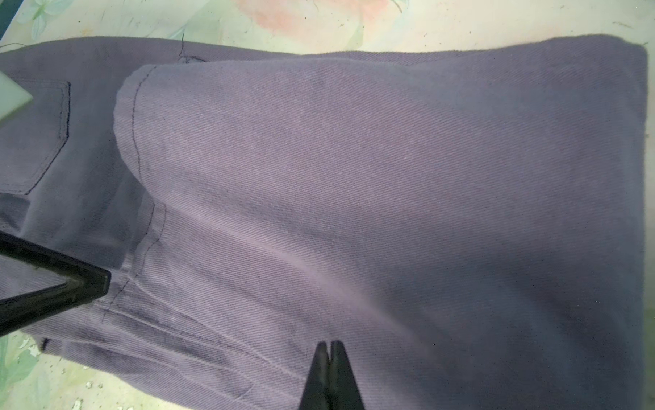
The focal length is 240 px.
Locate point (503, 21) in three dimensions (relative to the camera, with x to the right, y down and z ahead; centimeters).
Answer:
(12.7, -12.4, 18.2)

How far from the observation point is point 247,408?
0.483ft

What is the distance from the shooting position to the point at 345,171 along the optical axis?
5.12 inches

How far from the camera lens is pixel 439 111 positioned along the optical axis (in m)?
0.14

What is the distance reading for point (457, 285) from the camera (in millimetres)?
129

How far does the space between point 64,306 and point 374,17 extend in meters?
0.28

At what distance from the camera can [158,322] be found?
0.518 feet

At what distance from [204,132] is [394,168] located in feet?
0.33

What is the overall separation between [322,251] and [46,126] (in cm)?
32.2

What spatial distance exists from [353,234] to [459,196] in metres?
0.06

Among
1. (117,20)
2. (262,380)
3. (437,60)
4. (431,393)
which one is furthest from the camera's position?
(117,20)

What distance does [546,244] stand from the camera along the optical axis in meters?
0.13

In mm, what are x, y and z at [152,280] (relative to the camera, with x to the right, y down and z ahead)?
(-116, 47, 160)

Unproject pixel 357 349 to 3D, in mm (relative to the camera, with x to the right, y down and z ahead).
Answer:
(16, 74, 132)

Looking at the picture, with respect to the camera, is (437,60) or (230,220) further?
(437,60)

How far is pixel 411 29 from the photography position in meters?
0.20

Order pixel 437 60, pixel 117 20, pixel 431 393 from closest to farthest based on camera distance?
pixel 431 393, pixel 437 60, pixel 117 20

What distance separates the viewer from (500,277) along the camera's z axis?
0.419ft

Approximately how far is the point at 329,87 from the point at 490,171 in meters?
0.10

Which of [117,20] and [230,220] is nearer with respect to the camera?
[230,220]

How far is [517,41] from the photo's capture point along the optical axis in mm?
176

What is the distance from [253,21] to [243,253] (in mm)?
217
